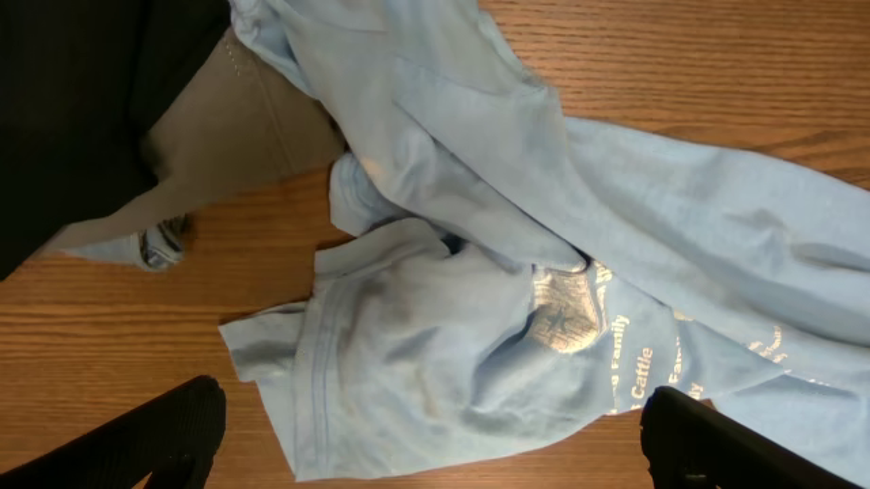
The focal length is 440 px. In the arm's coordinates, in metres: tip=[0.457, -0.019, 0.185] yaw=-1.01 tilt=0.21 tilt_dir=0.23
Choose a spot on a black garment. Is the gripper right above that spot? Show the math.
Black garment: at (82, 110)
Going straight down, the gripper lands at: (415, 226)
Error right in the picture ~ -0.129 m
Error up in the picture ~ 0.062 m
Picture right, in the arm's axes = (cos(yaw), sin(yaw)) = (cos(-1.01), sin(-1.01)) = (0.532, -0.847)
Picture up, in the arm's axes = (-sin(yaw), cos(yaw)) = (0.847, 0.532)
Move = error right * picture right + error up * picture up = -0.129 * (0.532, -0.847) + 0.062 * (0.847, 0.532) = (-0.016, 0.142) m
New position = tip + move = (0.457, -0.019) + (-0.016, 0.142) = (0.441, 0.123) m
Distance to move = sqrt((-0.016)**2 + 0.142**2) = 0.143 m
Lined up (within 0.02 m)? 0.143 >= 0.02, so no
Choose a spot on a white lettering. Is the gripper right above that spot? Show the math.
White lettering: at (642, 372)
Going straight down, the gripper lands at: (415, 226)
Error right in the picture ~ 0.165 m
Error up in the picture ~ -0.115 m
Picture right, in the arm's axes = (cos(yaw), sin(yaw)) = (cos(-1.01), sin(-1.01)) = (0.532, -0.847)
Picture up, in the arm's axes = (-sin(yaw), cos(yaw)) = (0.847, 0.532)
Move = error right * picture right + error up * picture up = 0.165 * (0.532, -0.847) + (-0.115) * (0.847, 0.532) = (-0.010, -0.201) m
New position = tip + move = (0.457, -0.019) + (-0.010, -0.201) = (0.447, -0.220) m
Distance to move = sqrt((-0.010)**2 + (-0.201)**2) = 0.201 m
Lined up (within 0.02 m)? 0.201 >= 0.02, so no
